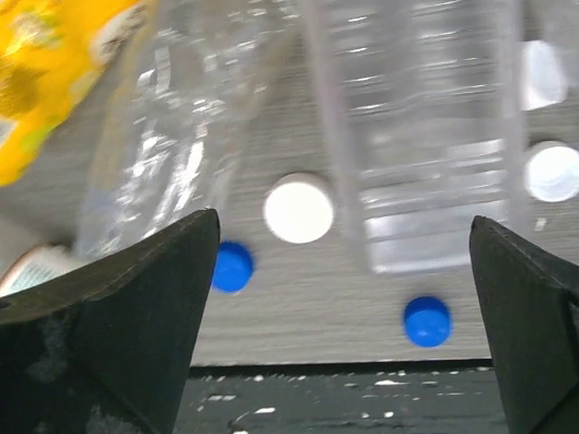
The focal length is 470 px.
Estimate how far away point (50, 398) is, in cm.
7.0
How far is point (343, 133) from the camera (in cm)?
19.0
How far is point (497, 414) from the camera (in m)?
0.323
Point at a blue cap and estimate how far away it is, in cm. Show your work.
Location: (427, 315)
Opposite edges: (427, 296), (427, 347)
Size in the image = 347 − 296 = 51 px
Actual size ≈ 3.1 cm
Distance from the camera = focal length × actual size ÷ size in the image = 470 × 3.1 ÷ 51 = 28.6 cm
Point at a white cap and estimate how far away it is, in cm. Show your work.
Location: (298, 202)
Opposite edges: (298, 173), (298, 243)
Size in the image = 243 − 173 = 70 px
Actual size ≈ 4.1 cm
Distance from the camera = focal length × actual size ÷ size in the image = 470 × 4.1 ÷ 70 = 27.5 cm
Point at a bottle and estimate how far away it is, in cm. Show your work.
Location: (210, 44)
Opposite edges: (123, 69), (247, 121)
Size in the image = √((247 − 123)² + (121 − 69)²) = 134 px
Actual size ≈ 6.3 cm
Distance from the camera = focal length × actual size ÷ size in the image = 470 × 6.3 ÷ 134 = 22.1 cm
